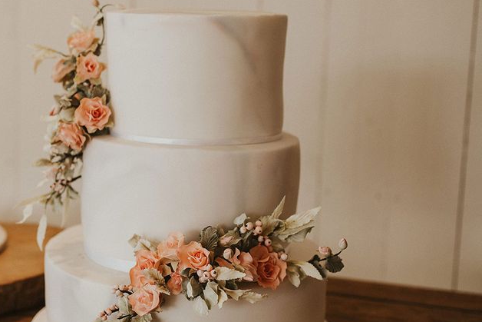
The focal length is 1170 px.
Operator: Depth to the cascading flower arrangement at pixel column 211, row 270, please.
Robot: about 1.02m
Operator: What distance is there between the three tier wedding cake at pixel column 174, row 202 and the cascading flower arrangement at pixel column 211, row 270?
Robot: about 0.08m
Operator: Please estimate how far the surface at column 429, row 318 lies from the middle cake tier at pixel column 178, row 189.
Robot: about 0.39m
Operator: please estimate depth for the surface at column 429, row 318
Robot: about 1.28m
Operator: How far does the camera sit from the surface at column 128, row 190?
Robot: about 1.07m
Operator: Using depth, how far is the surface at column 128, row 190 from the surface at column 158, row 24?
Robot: about 0.15m
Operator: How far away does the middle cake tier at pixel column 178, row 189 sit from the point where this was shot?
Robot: about 1.05m
